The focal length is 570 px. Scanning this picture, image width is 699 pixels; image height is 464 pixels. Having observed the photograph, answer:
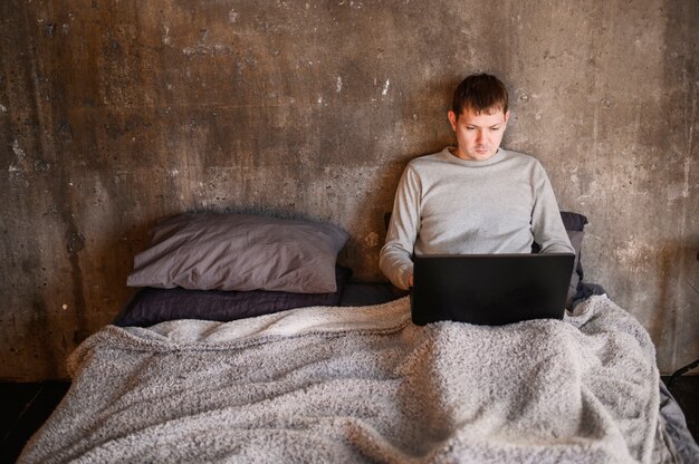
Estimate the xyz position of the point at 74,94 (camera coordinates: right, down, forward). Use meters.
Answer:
(-1.10, -0.55, 2.28)

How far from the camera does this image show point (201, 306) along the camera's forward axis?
6.50ft

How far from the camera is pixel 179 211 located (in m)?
2.38

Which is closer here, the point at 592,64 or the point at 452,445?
the point at 452,445

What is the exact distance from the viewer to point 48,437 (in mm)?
1391

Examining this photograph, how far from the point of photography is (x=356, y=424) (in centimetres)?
128

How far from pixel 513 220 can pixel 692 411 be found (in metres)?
1.12

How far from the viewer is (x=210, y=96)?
7.39ft

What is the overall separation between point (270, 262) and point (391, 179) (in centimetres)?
62

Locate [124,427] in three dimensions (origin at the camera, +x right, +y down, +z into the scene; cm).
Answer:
(-55, 48, 138)

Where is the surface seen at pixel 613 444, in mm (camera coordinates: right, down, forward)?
(531, 428, 1145)

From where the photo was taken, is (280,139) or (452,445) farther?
(280,139)

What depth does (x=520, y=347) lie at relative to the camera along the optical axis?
57.7 inches

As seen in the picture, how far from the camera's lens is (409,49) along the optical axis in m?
2.16

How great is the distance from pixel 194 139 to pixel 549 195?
4.59ft

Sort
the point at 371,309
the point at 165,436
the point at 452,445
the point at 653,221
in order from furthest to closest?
1. the point at 653,221
2. the point at 371,309
3. the point at 165,436
4. the point at 452,445

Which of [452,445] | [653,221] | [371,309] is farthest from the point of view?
[653,221]

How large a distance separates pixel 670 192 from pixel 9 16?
8.80ft

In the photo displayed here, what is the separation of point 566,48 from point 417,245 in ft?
3.05

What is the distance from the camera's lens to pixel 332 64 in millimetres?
2195

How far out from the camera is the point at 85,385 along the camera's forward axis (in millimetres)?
1607

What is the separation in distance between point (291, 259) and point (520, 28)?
47.6 inches
